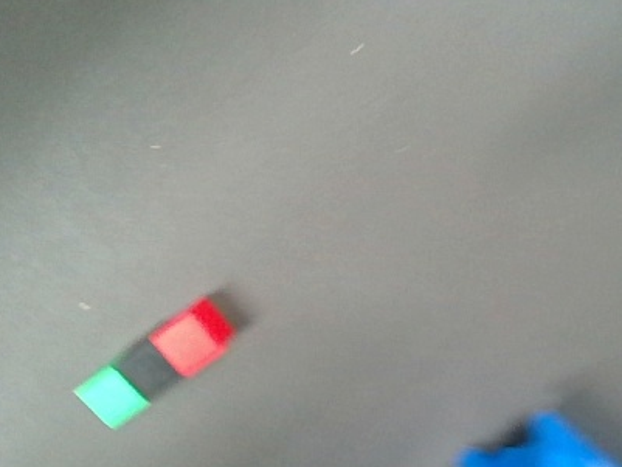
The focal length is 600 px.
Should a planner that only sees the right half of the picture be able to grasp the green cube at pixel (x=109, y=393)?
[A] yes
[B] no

B

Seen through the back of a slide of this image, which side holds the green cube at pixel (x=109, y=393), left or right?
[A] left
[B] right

B

